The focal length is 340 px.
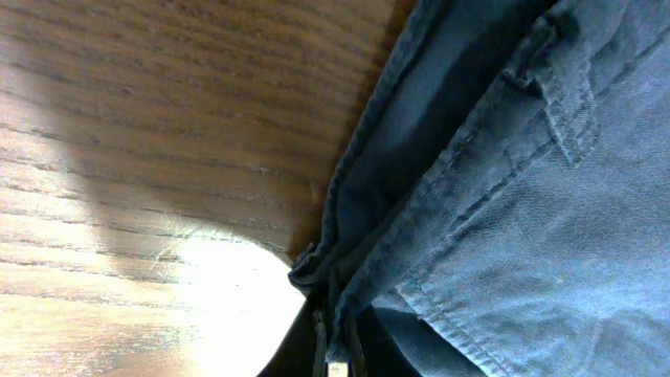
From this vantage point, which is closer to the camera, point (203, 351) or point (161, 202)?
point (161, 202)

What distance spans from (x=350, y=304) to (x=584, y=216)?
0.09 metres

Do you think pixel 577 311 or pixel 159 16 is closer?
pixel 159 16

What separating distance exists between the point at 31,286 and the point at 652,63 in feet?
0.56

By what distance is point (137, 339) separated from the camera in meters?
0.10

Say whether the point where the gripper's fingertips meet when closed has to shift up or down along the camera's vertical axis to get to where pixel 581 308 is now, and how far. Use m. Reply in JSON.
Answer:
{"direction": "down", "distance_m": 0.020}

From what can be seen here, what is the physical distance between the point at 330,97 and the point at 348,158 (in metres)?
0.01

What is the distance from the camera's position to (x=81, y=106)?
2.51 inches

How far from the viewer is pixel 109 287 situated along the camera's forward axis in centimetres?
8.6

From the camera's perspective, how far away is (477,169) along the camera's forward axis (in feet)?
0.30

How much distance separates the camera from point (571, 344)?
0.17 m

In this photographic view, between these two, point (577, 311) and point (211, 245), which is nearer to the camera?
point (211, 245)

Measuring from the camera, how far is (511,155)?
0.309ft

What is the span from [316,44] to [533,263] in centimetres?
10.8

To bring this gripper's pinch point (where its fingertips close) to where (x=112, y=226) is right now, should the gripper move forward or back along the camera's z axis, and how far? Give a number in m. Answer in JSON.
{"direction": "back", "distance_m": 0.018}

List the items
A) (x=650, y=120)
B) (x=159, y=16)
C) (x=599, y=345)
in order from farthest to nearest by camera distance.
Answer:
1. (x=599, y=345)
2. (x=650, y=120)
3. (x=159, y=16)

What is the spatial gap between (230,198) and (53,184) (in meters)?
0.04

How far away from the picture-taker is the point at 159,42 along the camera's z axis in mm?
62

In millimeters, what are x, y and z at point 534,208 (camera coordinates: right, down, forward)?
(63, 6, 108)

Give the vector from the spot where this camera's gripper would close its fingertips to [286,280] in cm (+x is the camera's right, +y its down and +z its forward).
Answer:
(-1.4, -0.7, 0.6)

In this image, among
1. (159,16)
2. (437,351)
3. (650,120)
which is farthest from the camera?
(437,351)

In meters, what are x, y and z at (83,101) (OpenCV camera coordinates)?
(-0.048, -0.017, 0.063)

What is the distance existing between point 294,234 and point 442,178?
0.04m

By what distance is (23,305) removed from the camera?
0.08 m

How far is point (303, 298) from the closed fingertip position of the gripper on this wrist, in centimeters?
1.6

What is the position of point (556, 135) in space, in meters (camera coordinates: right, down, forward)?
(0.061, -0.015, 0.095)

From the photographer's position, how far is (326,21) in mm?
68
